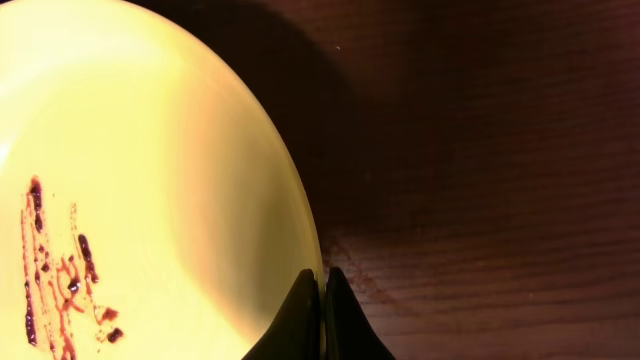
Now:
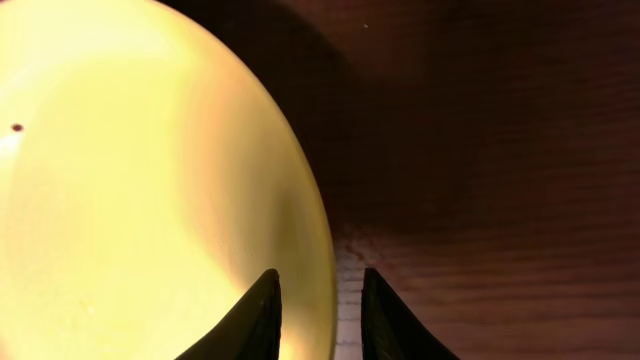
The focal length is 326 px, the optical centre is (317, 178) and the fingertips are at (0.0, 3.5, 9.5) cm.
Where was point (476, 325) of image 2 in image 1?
[452, 335]
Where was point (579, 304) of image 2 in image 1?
[549, 311]
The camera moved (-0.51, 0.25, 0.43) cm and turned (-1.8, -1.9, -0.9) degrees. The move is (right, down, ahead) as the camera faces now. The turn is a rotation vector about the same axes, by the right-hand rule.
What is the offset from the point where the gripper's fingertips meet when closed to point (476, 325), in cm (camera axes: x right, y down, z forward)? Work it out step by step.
Same point in image 1: (452, 335)
Lens distortion: small
Corrected for the turn = (452, 335) rotated by (1.8, 1.9, 0.9) degrees = (460, 327)
Parallax in x = 460 - 476 = -16 px
Pixels from centre = 460 - 317 = 143 px
Depth = (focal length · move right - pixels from centre · move ahead) / parallax = (326 · (-0.51) - 143 · 0.43) / (-16) = (-166.26 - 61.49) / (-16) = -227.75 / (-16) = 14.2 cm
Right of the camera = (x - centre x) · depth / focal length = (476 - 317) · 14.2 / 326 = 6.9 cm
Down from the camera = (y - centre y) · depth / focal length = (325 - 178) · 14.2 / 326 = 6.4 cm
From the fingertips = (right, down, depth) - fingertips = (6.9, 6.4, 14.2) - (0.0, 3.5, 9.5) = (6.9, 2.9, 4.7) cm
Between the fingers? no
